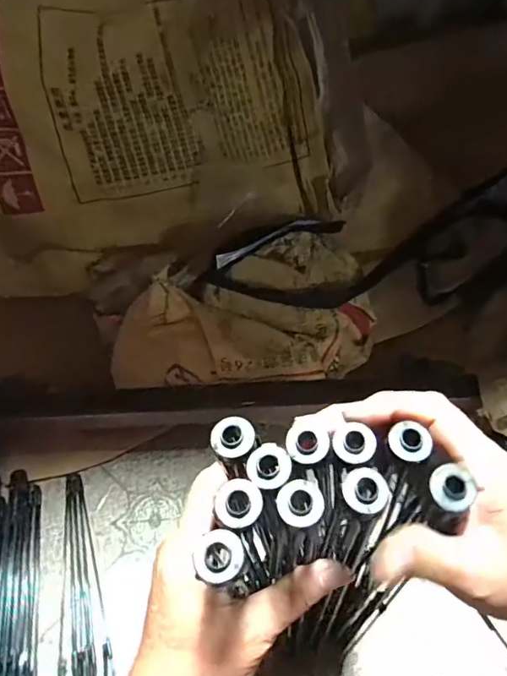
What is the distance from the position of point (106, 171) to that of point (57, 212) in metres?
0.100

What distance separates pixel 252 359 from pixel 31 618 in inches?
16.87

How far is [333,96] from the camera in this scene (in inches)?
30.90

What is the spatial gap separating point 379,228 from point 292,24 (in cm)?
33.6

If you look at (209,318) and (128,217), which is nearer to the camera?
(209,318)

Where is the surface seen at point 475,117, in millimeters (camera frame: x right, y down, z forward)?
(379, -377, 825)

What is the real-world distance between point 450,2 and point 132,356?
2.709ft

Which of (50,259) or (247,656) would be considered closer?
(247,656)

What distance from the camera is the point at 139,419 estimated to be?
0.694 metres

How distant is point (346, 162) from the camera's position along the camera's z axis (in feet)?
2.614

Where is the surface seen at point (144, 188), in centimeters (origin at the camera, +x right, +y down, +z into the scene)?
(-16.7, -23.2, 79.9)

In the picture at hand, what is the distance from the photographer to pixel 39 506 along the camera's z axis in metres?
0.737

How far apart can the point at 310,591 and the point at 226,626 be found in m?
0.043

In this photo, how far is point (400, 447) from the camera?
8.26 inches

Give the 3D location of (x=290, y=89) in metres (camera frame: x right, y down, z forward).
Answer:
(0.061, -0.399, 0.802)

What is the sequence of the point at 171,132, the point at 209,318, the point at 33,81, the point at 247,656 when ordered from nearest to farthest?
the point at 247,656, the point at 209,318, the point at 33,81, the point at 171,132

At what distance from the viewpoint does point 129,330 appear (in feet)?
2.239

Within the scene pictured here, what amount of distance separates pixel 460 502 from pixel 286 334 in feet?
1.607

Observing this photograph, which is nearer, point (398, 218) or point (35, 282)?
point (35, 282)

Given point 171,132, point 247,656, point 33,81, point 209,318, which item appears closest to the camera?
point 247,656

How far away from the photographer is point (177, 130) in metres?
0.804

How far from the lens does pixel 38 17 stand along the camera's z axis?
2.199ft

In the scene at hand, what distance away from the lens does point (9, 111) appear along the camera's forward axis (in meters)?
0.696
